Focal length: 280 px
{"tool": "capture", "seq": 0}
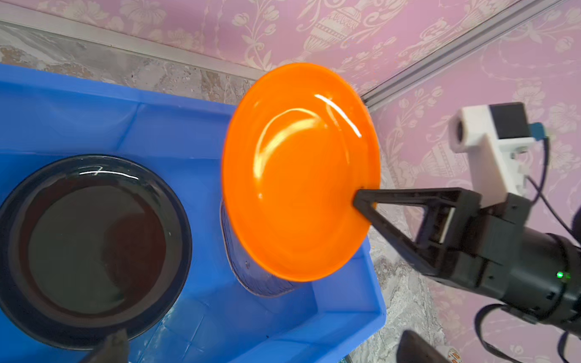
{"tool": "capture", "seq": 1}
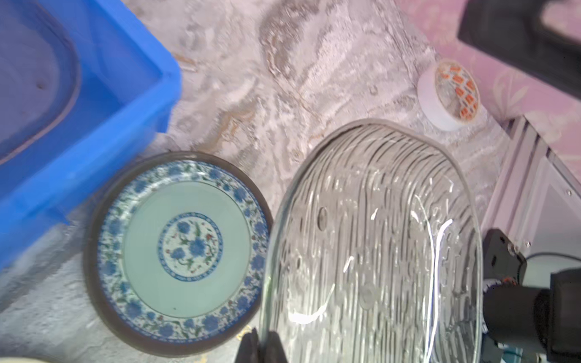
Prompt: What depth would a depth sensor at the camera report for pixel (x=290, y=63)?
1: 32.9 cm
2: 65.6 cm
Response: 1

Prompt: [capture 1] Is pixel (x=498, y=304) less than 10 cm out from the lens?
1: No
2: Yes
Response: 1

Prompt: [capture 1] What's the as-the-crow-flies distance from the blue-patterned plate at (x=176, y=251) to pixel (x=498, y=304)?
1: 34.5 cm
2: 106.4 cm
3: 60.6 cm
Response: 1

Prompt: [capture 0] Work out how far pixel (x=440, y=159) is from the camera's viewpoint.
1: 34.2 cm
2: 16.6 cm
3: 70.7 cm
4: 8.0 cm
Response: 3

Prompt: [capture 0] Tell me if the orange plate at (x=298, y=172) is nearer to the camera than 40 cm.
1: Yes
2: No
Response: 1

